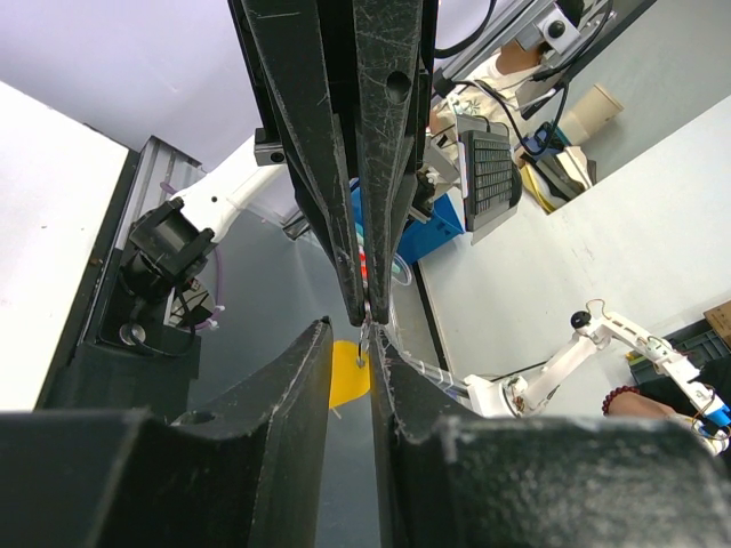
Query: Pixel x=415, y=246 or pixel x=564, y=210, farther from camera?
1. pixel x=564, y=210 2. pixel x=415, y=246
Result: 2.
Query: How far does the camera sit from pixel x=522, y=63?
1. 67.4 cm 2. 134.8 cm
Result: 1.
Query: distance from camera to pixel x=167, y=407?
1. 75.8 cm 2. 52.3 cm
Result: 2.
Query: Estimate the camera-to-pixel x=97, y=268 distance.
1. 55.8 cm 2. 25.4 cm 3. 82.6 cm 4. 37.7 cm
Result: 1.
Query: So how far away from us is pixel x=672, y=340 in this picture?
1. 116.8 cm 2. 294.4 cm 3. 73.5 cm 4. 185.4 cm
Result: 4.
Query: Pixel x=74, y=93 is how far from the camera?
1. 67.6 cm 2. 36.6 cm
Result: 1.
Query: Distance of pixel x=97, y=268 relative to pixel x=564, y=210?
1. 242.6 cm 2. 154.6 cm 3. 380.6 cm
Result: 1.
